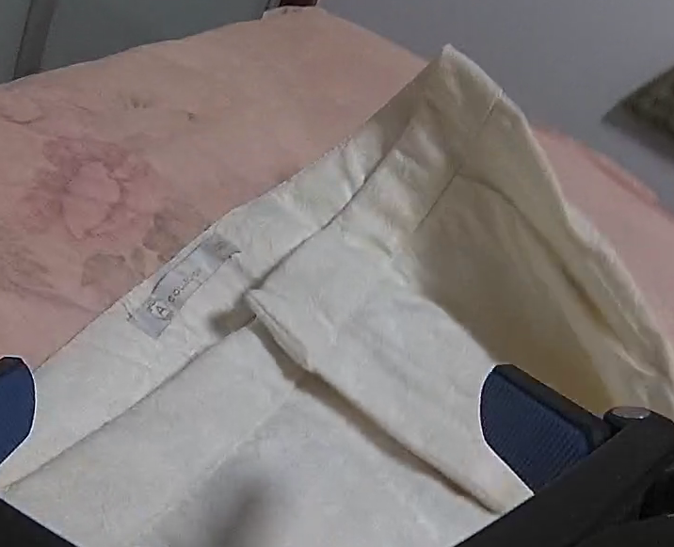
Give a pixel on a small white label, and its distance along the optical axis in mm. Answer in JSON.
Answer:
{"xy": [183, 291], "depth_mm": 281}

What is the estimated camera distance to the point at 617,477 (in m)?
0.083

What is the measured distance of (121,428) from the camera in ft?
0.714

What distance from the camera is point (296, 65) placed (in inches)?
21.52

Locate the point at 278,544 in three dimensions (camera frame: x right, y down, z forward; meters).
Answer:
(-0.018, 0.088, 0.216)

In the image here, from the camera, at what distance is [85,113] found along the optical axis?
0.339 meters

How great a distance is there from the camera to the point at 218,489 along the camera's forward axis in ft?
0.730

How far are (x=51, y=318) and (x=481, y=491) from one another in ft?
0.576

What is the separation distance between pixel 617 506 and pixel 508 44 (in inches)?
61.68

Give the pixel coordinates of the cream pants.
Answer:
(371, 314)

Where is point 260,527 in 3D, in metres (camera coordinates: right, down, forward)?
(-0.024, 0.083, 0.218)

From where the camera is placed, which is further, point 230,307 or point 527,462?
point 230,307

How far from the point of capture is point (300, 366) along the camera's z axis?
279 millimetres

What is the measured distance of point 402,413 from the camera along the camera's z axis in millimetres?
271

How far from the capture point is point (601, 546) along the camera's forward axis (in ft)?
0.216

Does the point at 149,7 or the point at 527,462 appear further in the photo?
the point at 149,7

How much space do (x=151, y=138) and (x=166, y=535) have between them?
21.9 centimetres

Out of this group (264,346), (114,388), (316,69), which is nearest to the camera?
(114,388)
